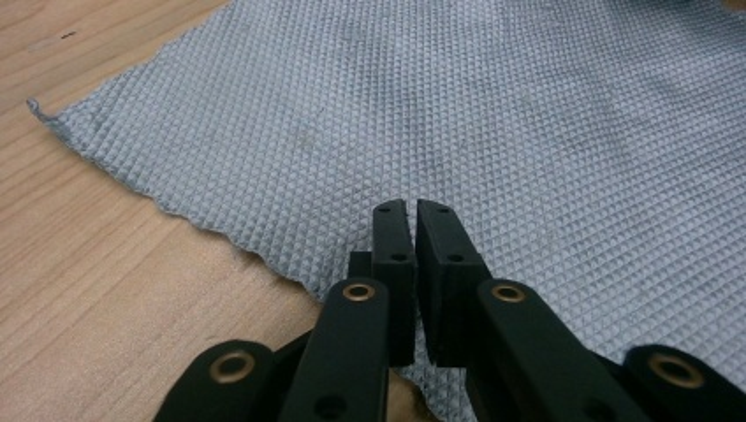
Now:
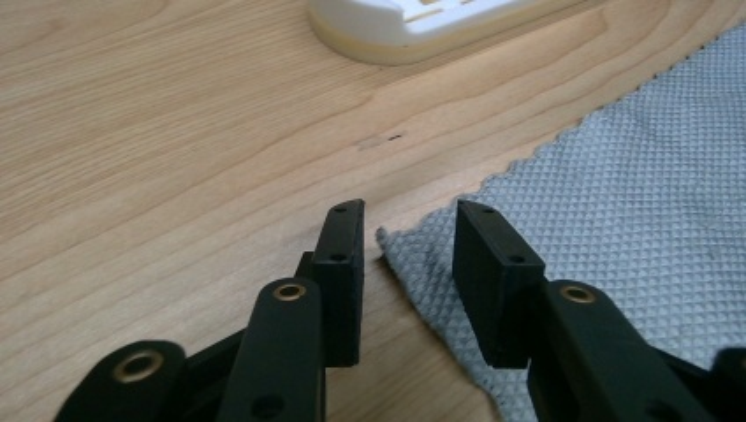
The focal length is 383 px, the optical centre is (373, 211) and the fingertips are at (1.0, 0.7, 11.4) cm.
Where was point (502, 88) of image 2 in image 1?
out of view
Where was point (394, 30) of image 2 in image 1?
out of view
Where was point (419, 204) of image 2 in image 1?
[91, 82]
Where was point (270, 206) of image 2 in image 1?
out of view
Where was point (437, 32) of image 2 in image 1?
out of view
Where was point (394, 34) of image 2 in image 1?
out of view
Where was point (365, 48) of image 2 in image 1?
out of view
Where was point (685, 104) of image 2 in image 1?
out of view
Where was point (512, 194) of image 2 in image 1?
[180, 53]
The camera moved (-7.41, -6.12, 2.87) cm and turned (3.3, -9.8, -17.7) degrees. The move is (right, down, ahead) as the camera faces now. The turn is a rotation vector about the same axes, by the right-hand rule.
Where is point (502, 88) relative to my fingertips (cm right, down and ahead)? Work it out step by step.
In image 1: out of view, so can't triangulate
Depth by eye ≈ 15.6 cm
Right of the camera = (x - centre x) × depth / focal length = (502 - 373) × 15.6 / 383 = 5.3 cm
Down from the camera = (y - centre y) × depth / focal length = (88 - 211) × 15.6 / 383 = -5.0 cm
From the fingertips = (right, down, depth) - fingertips = (5.3, -5.0, 15.6) - (1.0, 0.7, 11.4) = (4.3, -5.7, 4.2) cm
Between the fingers? no
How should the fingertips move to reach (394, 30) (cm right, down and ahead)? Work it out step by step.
In image 1: out of view, so can't triangulate
Depth by eye ≈ 14.3 cm
Right of the camera = (x - centre x) × depth / focal length = (394 - 373) × 14.3 / 383 = 0.8 cm
Down from the camera = (y - centre y) × depth / focal length = (30 - 211) × 14.3 / 383 = -6.8 cm
From the fingertips = (right, down, depth) - fingertips = (0.8, -6.8, 14.3) - (1.0, 0.7, 11.4) = (-0.2, -7.5, 2.9) cm
Between the fingers? no
